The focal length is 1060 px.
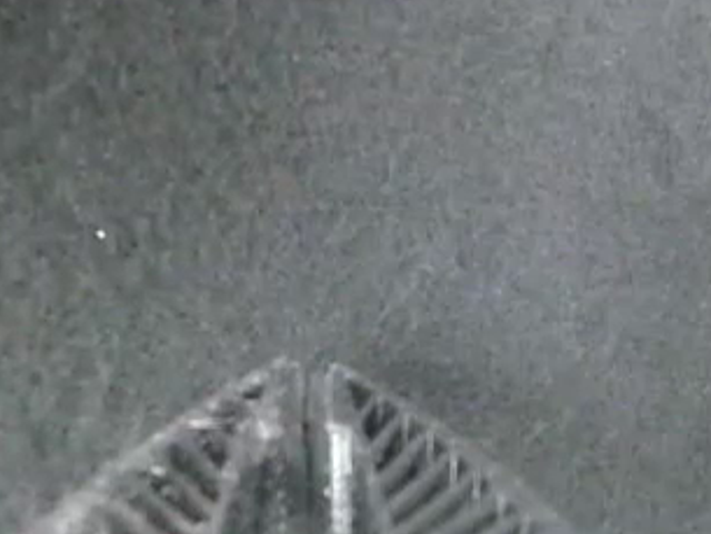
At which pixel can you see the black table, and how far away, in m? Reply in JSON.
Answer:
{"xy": [693, 57], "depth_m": 0.158}

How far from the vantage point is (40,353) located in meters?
0.137

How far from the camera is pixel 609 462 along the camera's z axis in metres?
0.151

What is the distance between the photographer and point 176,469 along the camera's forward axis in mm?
107

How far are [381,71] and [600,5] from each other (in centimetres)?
3.5

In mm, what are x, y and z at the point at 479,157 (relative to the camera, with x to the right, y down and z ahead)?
(18, -16, 151)

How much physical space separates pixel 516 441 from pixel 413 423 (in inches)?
1.41

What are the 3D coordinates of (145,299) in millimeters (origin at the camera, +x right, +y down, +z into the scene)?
(-28, 4, 140)

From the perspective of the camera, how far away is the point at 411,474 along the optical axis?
0.112 m

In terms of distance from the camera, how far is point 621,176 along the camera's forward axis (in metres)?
0.154

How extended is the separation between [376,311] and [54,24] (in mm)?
58

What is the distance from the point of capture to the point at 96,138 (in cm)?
14.0

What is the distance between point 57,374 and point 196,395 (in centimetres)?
1.8

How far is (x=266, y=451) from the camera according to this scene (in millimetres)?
116

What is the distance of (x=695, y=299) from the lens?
0.155 meters
